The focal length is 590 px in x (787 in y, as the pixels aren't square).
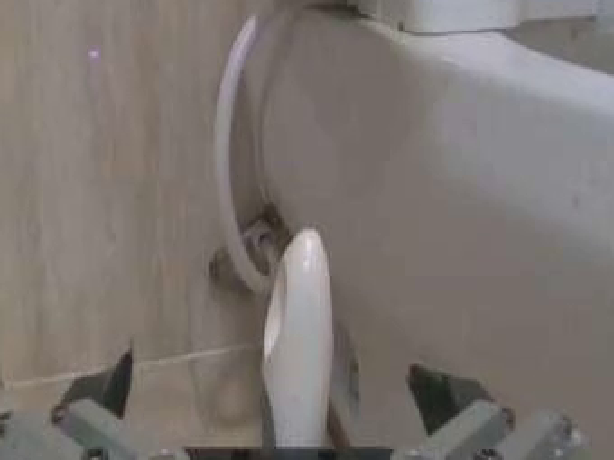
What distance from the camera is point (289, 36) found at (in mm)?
556

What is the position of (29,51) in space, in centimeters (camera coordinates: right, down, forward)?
(-30.6, -14.7, 61.0)

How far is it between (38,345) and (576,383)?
57.5 cm

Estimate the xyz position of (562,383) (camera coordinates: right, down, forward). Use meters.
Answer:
(0.137, 0.062, 0.337)

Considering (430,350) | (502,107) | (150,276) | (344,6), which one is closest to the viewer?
(502,107)

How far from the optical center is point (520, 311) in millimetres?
352

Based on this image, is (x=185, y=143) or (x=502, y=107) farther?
(x=185, y=143)

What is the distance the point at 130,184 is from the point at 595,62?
491mm

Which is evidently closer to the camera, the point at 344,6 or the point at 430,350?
the point at 430,350

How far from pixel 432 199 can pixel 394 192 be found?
4.0 centimetres

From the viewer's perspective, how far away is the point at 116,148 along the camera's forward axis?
26.45 inches

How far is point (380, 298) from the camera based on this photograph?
46.5 centimetres

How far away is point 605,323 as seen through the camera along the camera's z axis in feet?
1.028

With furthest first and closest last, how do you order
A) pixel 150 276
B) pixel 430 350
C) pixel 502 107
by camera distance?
pixel 150 276, pixel 430 350, pixel 502 107

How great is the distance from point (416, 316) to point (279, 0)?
262 mm

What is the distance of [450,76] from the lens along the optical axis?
0.377 m

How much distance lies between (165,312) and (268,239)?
0.495ft

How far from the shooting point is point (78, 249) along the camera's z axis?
667mm

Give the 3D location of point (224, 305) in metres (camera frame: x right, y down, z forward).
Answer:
(-0.115, 0.076, 0.786)

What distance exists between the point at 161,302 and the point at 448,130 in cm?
46.5

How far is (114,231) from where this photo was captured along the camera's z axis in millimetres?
689

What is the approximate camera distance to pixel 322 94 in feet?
1.713

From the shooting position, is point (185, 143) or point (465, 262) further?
point (185, 143)
